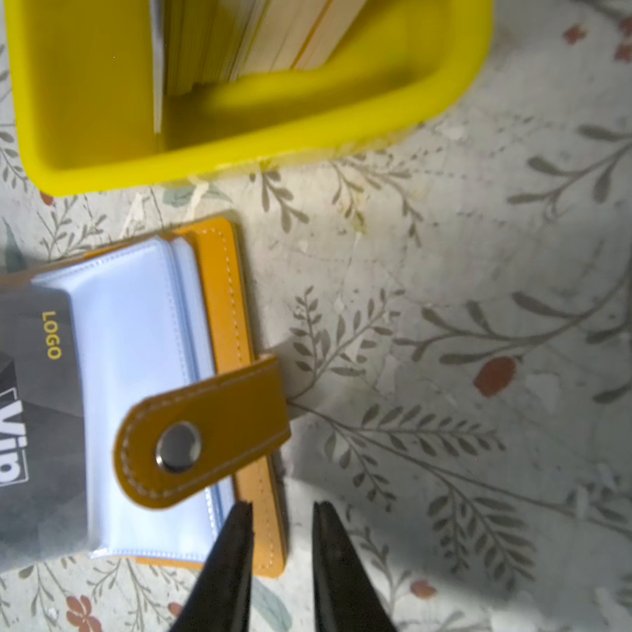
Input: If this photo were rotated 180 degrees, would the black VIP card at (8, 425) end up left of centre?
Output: No.
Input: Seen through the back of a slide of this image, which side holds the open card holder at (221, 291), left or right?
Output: Right.
